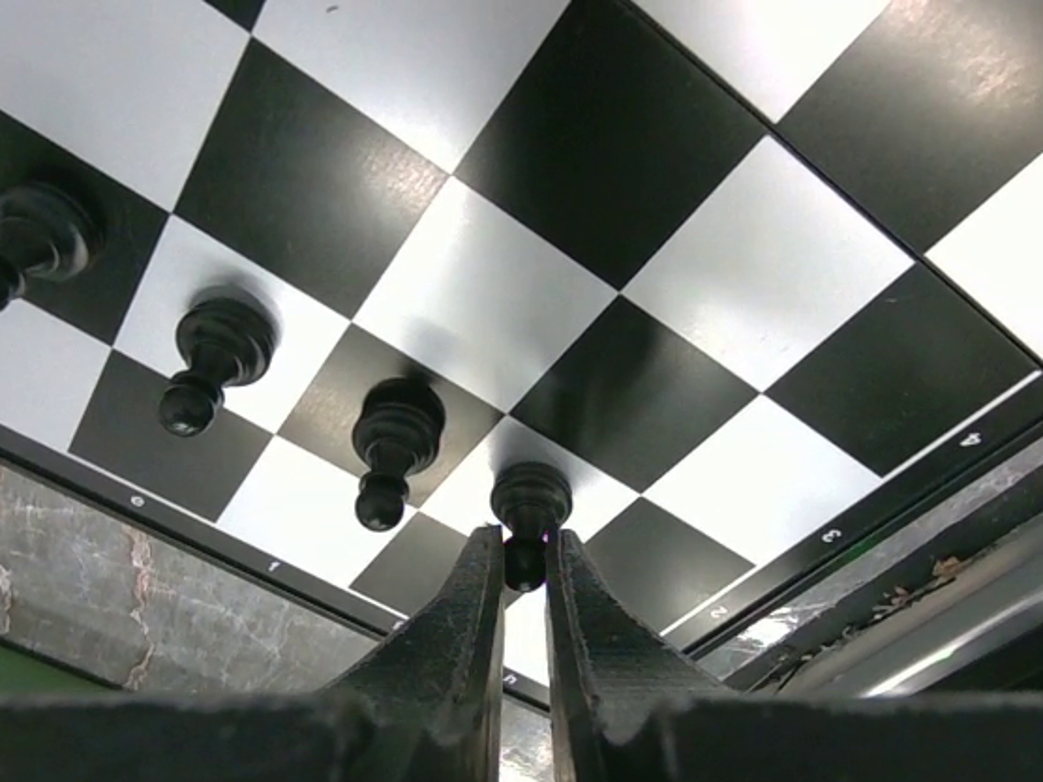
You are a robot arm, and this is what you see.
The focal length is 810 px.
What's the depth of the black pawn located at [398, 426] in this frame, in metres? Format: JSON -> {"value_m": 0.141}
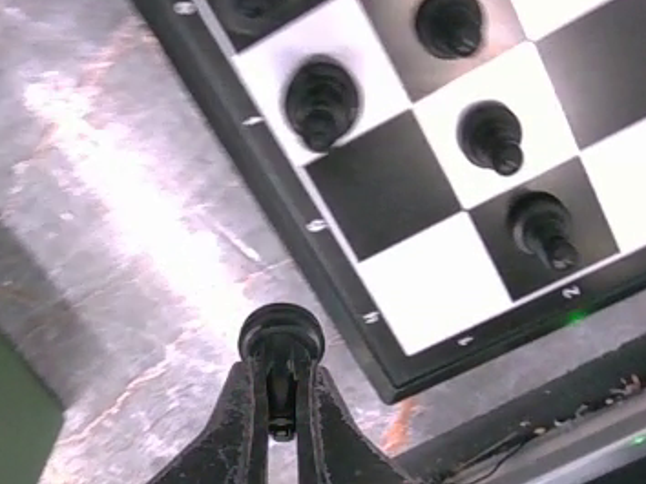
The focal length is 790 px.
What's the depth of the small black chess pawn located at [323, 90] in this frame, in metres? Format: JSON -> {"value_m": 0.191}
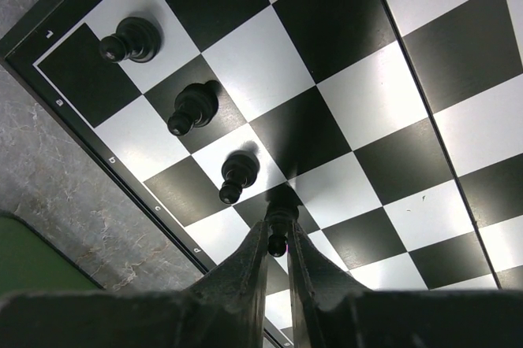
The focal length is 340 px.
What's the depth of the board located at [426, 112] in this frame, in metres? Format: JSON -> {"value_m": 0.128}
